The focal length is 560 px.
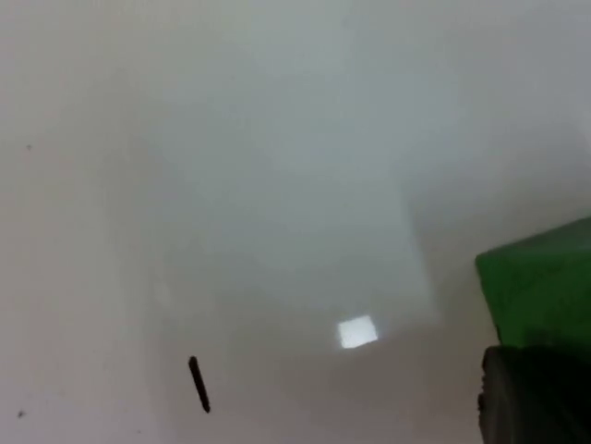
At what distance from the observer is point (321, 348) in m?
0.137

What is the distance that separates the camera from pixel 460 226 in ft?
0.486

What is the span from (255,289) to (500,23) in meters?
0.099

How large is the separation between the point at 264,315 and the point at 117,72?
0.067 m

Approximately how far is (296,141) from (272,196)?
0.051 feet

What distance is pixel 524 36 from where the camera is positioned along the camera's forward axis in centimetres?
15.8

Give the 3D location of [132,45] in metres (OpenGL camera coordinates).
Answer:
(-0.040, 0.044, -0.136)

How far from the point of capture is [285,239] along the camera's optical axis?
0.139m

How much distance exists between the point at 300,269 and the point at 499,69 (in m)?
0.078

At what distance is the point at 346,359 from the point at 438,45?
86mm

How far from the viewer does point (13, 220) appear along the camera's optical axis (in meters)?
0.127

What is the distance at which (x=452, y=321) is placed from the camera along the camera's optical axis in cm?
14.4

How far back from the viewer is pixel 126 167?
0.133 metres

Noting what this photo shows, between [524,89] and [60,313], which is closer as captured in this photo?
[60,313]

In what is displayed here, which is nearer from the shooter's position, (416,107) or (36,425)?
(36,425)

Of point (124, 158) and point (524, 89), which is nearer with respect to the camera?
point (124, 158)

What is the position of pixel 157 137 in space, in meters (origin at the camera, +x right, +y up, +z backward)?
(-0.034, 0.023, -0.135)

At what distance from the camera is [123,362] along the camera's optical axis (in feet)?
0.421

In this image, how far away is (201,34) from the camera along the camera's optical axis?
0.140m

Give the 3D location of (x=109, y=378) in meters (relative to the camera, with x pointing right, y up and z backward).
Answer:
(-0.042, -0.033, -0.127)

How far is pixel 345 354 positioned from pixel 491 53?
0.090m
